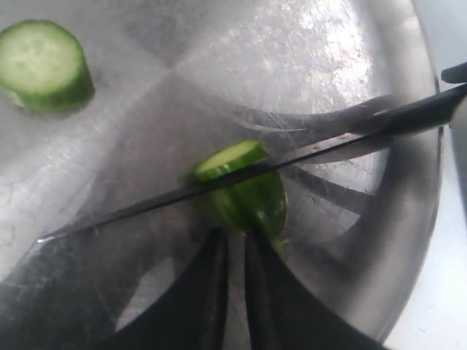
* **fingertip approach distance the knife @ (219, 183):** 0.3 inches.
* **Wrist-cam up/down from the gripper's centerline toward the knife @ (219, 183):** Up.
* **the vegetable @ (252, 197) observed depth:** 4.6 inches.
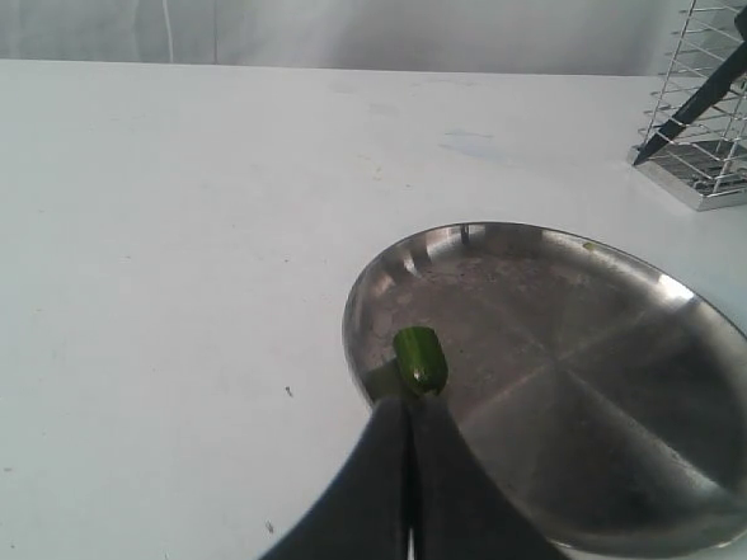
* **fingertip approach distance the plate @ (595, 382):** 8.6 inches.
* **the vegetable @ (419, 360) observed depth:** 12.9 inches.
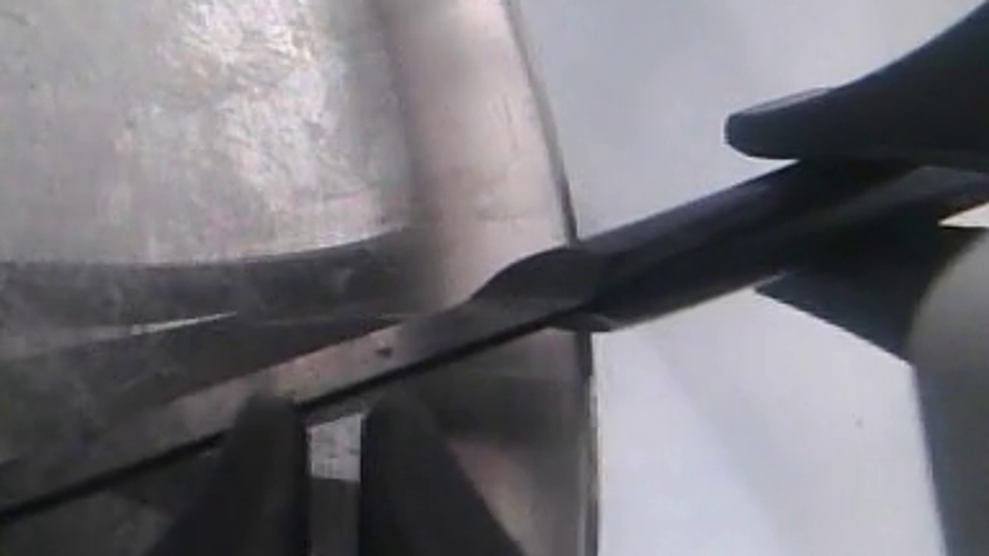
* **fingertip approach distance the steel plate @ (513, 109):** 3.4 inches.
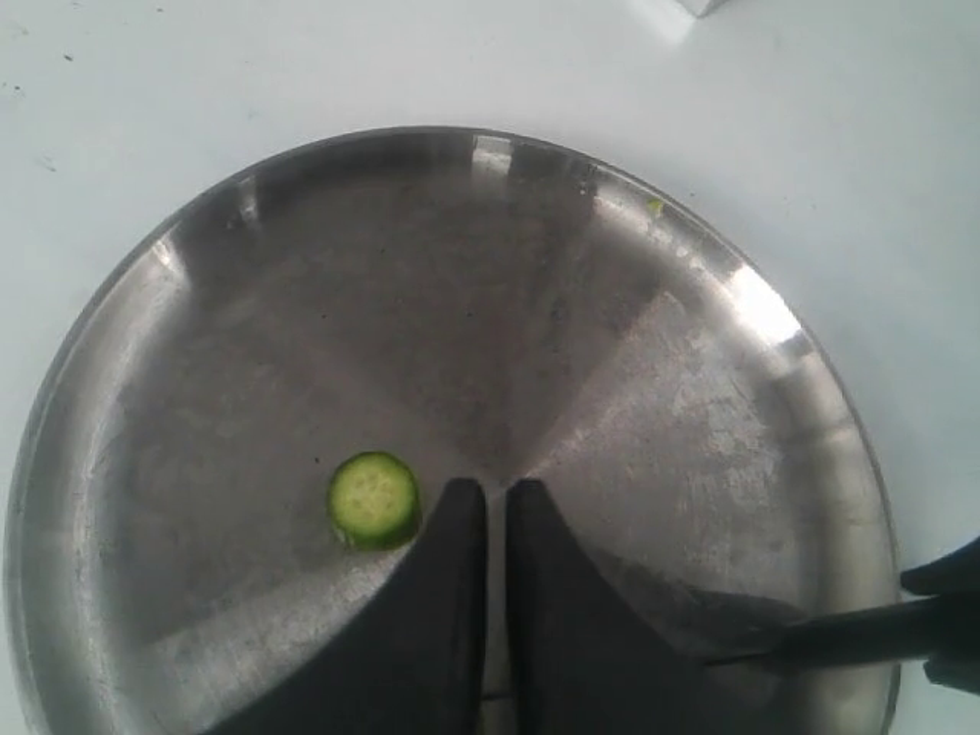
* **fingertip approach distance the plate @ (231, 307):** 4.8 inches.
